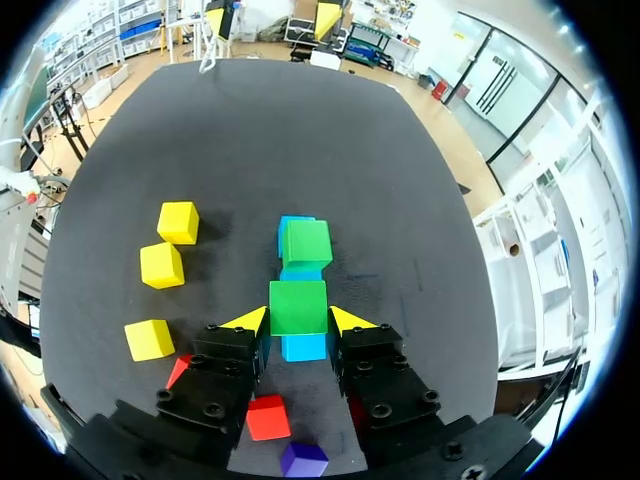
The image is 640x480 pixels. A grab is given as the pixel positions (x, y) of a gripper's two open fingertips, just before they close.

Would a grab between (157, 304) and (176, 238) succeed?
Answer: No

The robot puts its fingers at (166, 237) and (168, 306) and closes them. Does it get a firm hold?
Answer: No

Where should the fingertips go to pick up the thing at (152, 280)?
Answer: [[138, 273], [198, 267]]

